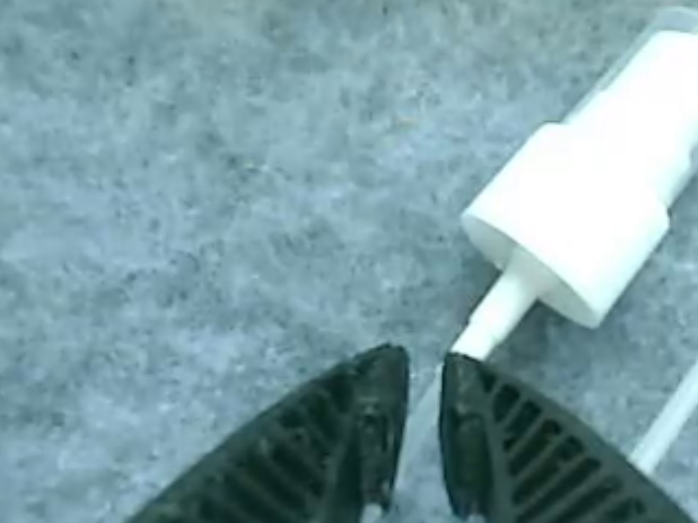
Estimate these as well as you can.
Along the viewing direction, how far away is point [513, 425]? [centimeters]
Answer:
10.8 centimeters
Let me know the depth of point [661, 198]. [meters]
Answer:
0.121 meters
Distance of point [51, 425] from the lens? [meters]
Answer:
0.141 meters
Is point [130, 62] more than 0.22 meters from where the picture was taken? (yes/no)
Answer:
No
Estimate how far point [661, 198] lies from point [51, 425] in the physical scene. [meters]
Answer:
0.086 meters
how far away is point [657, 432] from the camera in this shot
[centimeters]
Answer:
13.4 centimeters
